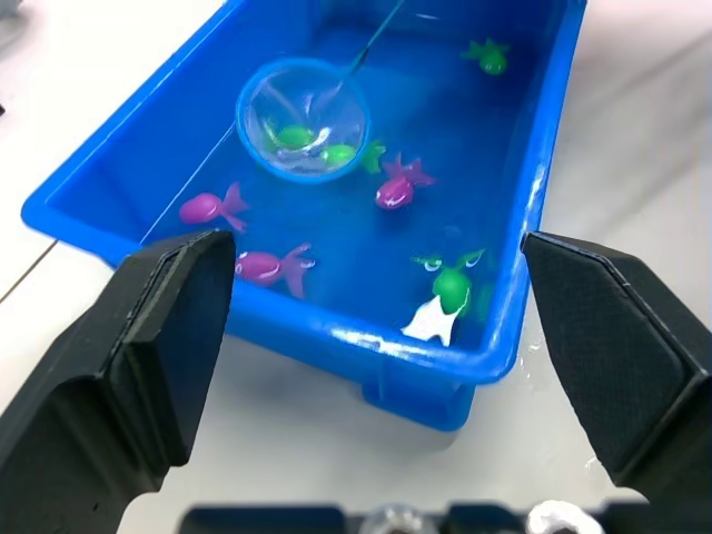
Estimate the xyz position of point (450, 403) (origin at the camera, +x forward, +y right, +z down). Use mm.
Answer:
(178, 41, 58)

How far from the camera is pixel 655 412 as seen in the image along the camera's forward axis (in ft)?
0.195

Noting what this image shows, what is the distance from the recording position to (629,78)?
321 mm

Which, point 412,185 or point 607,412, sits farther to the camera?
point 412,185

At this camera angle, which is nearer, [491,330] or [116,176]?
[491,330]

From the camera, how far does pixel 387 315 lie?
20.9 cm

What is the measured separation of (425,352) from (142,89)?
0.182 m

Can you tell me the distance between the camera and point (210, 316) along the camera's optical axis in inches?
3.11

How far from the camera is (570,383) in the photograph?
0.079 meters

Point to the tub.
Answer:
(445,195)

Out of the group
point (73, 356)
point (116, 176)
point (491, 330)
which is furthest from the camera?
point (116, 176)

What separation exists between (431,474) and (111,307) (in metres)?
0.163

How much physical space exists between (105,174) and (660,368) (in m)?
0.217

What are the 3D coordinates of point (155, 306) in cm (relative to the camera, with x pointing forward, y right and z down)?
(6.2, -2.8, 0.6)

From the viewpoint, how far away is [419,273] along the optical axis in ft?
0.712

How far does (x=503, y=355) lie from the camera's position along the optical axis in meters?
0.135

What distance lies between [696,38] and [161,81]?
409 millimetres

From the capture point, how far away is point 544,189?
0.166m
